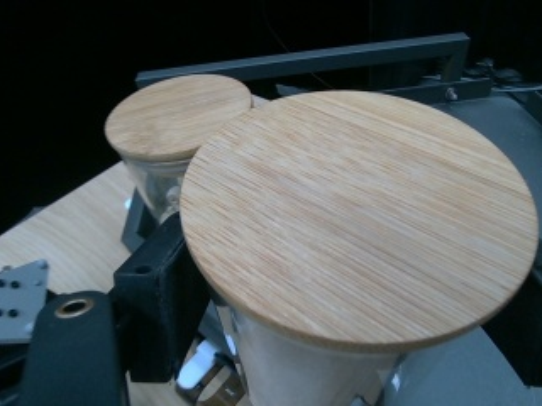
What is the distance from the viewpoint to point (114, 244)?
40.3cm

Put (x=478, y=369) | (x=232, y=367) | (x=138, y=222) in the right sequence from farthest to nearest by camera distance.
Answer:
1. (x=138, y=222)
2. (x=232, y=367)
3. (x=478, y=369)

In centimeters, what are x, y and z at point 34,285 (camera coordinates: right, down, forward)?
(-14.1, 4.9, 23.3)

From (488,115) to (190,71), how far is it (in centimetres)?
23.6

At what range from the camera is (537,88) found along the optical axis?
1.55m

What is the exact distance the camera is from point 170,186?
16.9 cm

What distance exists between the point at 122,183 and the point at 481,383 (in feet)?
1.42

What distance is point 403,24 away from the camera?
1112mm

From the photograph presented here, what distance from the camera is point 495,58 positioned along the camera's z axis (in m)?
1.55

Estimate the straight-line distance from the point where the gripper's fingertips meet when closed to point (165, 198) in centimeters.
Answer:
9.4

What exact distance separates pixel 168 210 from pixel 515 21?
5.904ft

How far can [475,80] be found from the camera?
0.940 ft

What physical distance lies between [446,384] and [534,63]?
1863mm

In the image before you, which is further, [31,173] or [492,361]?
[31,173]

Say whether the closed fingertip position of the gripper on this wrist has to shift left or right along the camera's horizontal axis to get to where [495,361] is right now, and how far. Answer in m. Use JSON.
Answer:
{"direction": "right", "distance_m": 0.082}

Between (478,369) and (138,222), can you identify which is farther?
(138,222)

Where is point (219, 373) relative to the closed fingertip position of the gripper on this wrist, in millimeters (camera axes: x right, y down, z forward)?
(-45, 82, 83)

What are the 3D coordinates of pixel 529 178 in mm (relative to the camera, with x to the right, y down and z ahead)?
(172, -16, 230)

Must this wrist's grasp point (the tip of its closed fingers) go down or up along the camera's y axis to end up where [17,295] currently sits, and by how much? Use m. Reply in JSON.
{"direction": "down", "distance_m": 0.046}

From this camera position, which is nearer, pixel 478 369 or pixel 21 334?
pixel 478 369

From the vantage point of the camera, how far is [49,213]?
0.45m

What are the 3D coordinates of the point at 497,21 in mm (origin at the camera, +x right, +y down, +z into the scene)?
(942, -760, 1447)

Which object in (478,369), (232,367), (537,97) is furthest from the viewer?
(537,97)

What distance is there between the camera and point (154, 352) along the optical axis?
7.2cm

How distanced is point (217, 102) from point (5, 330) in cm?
16.4

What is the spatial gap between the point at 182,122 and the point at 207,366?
0.12 m

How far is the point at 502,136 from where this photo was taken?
26.3 cm
